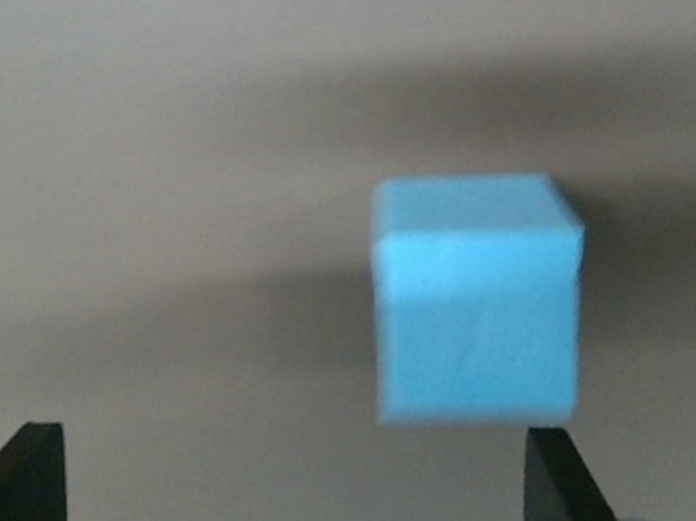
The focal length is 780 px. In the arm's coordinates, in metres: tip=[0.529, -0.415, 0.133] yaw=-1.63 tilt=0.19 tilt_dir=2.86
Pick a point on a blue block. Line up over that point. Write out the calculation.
Blue block: pixel (481, 295)
Going straight down, the gripper lands at: (334, 212)
Error right in the image ≈ 0.046 m
Error up in the image ≈ 0.003 m
Image right, in the arm's axes = (cos(yaw), sin(yaw)) = (cos(-1.63), sin(-1.63)) = (-0.059, -0.998)
Image up, in the arm's axes = (-sin(yaw), cos(yaw)) = (0.998, -0.059)
Move = error right × image right + error up × image up = 0.046 × (-0.059, -0.998) + 0.003 × (0.998, -0.059) = (0.000, -0.046) m
New position = tip + move = (0.529, -0.415) + (0.000, -0.046) = (0.529, -0.461) m
Length of the move = √(0.000² + (-0.046)²) = 0.046 m
Already lined up (within 0.02 m)? 0.046 ≥ 0.02, so no
